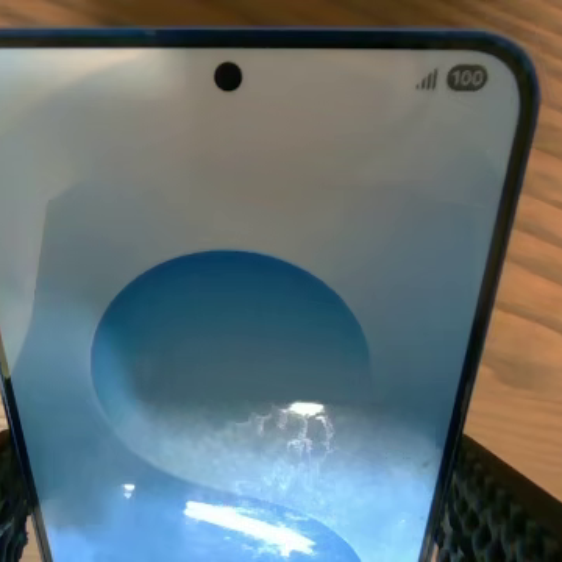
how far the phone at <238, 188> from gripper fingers Around 5.4 cm, I'd say.
